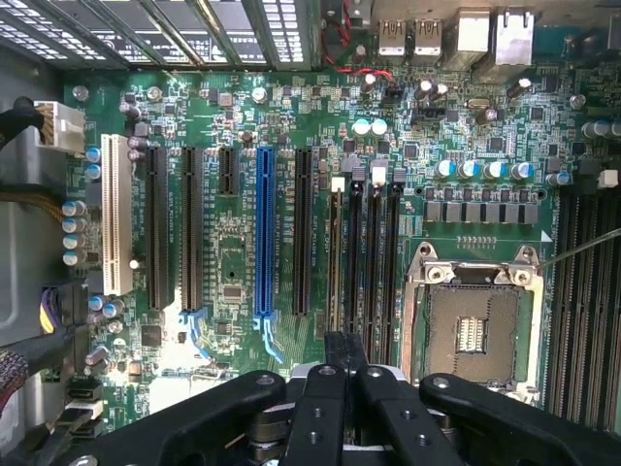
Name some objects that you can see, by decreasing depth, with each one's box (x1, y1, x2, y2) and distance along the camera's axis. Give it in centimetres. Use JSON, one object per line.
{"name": "green motherboard", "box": [65, 63, 616, 430], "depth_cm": 20.8}
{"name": "white power connector", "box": [34, 101, 84, 158], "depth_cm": 19.3}
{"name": "red wire", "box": [321, 0, 395, 82], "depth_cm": 17.7}

